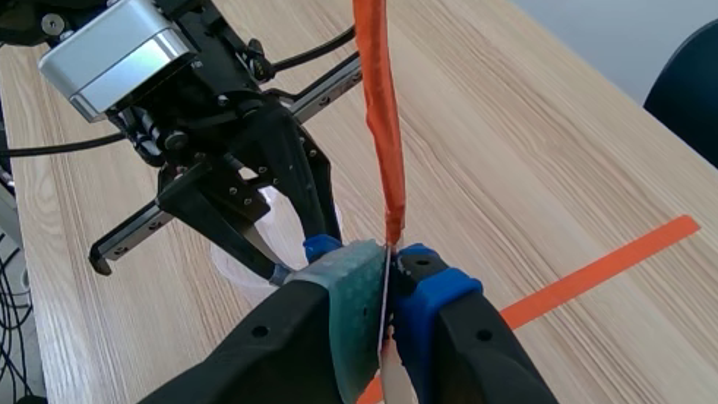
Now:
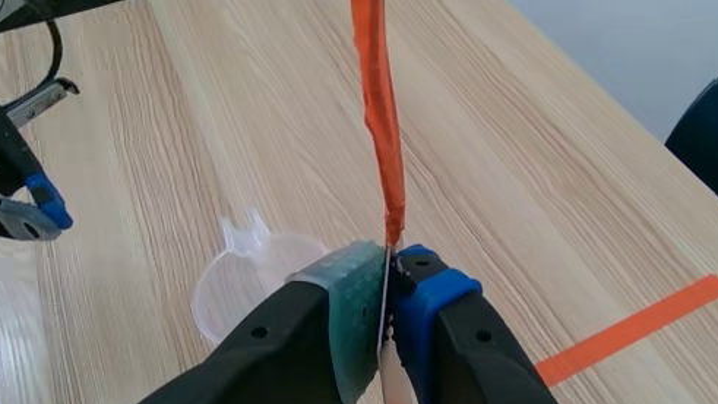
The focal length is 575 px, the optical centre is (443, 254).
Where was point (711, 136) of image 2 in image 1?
[684, 95]
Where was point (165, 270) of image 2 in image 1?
[184, 236]
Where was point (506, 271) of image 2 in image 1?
[495, 221]
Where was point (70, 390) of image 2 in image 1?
[104, 342]
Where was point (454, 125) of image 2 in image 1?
[443, 96]
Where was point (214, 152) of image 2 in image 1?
hidden
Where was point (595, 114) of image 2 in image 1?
[575, 81]
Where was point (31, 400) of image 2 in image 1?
[69, 352]
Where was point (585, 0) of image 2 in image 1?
out of view
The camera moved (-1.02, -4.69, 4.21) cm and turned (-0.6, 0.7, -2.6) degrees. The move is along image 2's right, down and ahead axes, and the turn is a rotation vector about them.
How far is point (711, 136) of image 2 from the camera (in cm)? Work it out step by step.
Same point in image 1: (684, 95)
Lens distortion: small
Without the rotation = (684, 95) rotated by (0.6, -0.7, 2.6) degrees = (684, 100)
Shift in y = 100 - 136 = -36 px
Pixels from centre = 100 - 254 = -154 px
Depth = (focal length * move down - pixels from centre * move ahead) / shift = (575 * (-4.69) - (-154) * 4.21) / (-36) = (-2696.75 - (-648.34)) / (-36) = -2048.41 / (-36) = 56.9 cm
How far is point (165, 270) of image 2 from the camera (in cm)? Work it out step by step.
Same point in image 1: (184, 236)
Lens distortion: small
Without the rotation = (184, 236) rotated by (0.6, -0.7, 2.6) degrees = (177, 218)
Shift in y = 218 - 270 = -52 px
Pixels from centre = 218 - 254 = -36 px
Depth = (focal length * move down - pixels from centre * move ahead) / shift = (575 * (-4.69) - (-36) * 4.21) / (-52) = (-2696.75 - (-151.56)) / (-52) = -2545.19 / (-52) = 48.9 cm
